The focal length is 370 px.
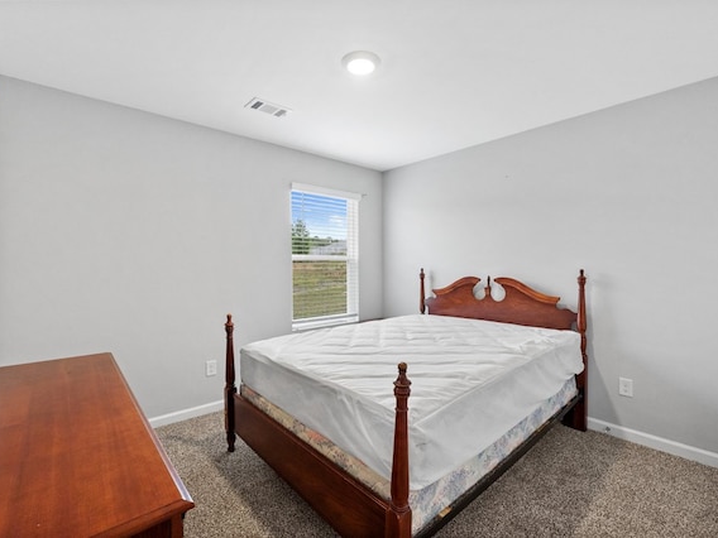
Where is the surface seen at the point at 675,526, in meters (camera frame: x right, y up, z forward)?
(1.54, -1.25, 1.72)

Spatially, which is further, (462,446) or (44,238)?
(44,238)

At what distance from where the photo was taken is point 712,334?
2.25 metres

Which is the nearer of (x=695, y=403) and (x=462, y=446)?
(x=462, y=446)

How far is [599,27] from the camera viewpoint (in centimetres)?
175

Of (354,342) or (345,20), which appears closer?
(345,20)

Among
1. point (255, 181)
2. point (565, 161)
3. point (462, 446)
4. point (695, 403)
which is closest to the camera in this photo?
point (462, 446)

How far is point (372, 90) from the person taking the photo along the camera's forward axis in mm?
2434

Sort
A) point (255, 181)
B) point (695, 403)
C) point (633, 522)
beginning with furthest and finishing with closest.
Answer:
point (255, 181) > point (695, 403) > point (633, 522)

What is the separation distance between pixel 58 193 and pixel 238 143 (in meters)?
1.37

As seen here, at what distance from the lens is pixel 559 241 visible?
2.96m

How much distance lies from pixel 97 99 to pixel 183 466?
2.57 meters

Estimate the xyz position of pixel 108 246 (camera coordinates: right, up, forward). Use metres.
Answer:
(-1.80, 0.16, 2.71)

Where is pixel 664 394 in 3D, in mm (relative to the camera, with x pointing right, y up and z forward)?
(2099, -863, 2435)

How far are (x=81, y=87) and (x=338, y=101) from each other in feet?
5.52

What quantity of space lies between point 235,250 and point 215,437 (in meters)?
1.52

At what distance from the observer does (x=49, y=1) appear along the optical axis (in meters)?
1.69

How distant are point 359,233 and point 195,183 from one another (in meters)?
1.86

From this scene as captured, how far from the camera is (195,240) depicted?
3.10 m

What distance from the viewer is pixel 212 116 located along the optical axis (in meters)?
2.93

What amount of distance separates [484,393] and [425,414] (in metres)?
0.42

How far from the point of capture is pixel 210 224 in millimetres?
3173

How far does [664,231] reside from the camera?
2.42 m
